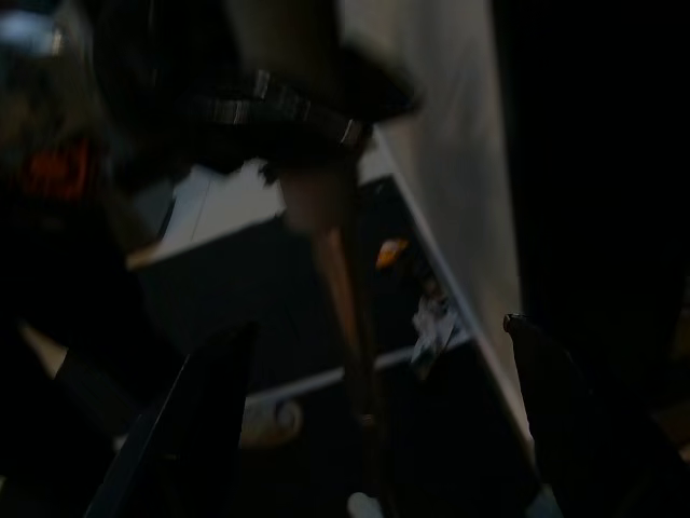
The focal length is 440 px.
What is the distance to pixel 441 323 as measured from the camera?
1.00 m

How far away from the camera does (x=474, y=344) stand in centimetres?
93.9

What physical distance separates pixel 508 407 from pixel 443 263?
382mm

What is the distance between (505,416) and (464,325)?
0.22 m

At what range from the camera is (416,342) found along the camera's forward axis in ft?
3.30

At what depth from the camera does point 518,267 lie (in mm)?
480

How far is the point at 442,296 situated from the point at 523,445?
15.42 inches

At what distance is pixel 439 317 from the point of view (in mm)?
1009

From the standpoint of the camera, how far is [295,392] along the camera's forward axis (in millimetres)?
1020

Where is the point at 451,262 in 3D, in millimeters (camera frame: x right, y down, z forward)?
(232, 13, 966)

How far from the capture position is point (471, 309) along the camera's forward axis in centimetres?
88.6

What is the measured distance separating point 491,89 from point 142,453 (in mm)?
409

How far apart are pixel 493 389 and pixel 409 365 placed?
0.18 metres

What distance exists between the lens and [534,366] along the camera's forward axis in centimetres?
9.5

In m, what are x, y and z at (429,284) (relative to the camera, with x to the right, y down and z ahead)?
(0.211, 0.069, 1.106)

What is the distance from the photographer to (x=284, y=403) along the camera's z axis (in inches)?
39.02

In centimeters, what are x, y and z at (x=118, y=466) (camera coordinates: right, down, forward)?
(-3.3, 3.0, 6.3)

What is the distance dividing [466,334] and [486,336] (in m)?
0.16
